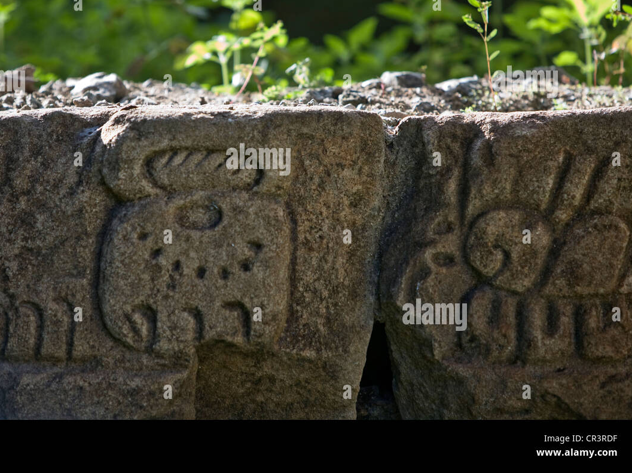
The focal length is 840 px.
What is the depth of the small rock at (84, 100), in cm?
255.5
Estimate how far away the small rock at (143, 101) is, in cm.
262.1
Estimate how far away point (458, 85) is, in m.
2.930
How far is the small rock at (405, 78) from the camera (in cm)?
301.2
